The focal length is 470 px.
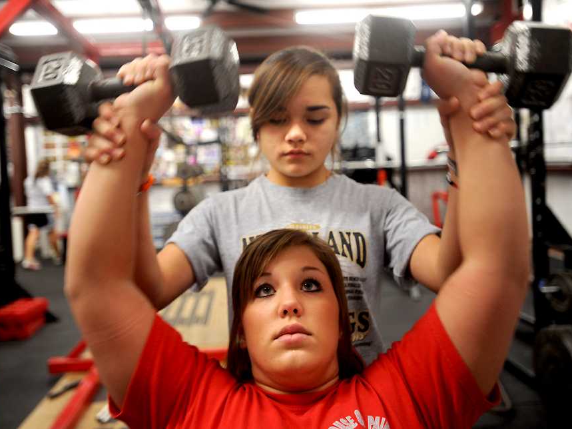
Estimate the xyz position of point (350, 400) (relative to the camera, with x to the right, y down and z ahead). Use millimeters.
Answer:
(99, 284, 718)

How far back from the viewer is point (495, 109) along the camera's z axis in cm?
59

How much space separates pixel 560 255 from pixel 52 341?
4819 mm

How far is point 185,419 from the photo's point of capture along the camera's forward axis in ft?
2.32

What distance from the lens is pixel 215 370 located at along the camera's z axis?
30.6 inches

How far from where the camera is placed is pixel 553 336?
1861 mm

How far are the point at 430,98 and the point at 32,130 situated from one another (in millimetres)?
5583

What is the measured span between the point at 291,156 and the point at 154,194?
6179mm

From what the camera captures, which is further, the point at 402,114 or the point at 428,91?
the point at 428,91

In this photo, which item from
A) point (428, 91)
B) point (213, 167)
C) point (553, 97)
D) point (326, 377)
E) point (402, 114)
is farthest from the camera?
point (213, 167)

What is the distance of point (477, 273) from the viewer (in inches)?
24.7

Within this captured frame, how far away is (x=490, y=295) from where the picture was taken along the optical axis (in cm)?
62

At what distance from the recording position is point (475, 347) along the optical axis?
0.65 meters

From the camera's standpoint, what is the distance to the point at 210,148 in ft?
21.5

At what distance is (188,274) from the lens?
896 mm

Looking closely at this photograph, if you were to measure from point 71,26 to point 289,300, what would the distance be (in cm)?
199

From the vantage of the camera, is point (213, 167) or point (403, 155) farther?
point (213, 167)

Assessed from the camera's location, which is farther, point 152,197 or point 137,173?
point 152,197

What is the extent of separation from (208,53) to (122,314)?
37 cm

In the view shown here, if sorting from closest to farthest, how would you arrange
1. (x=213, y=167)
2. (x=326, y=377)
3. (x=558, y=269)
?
(x=326, y=377)
(x=558, y=269)
(x=213, y=167)

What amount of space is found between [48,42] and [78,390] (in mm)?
5145

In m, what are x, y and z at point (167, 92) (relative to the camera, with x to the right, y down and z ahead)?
(-0.16, -0.16, 0.62)

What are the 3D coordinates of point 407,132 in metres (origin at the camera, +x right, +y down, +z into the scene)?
(1.72, -1.15, 6.63)
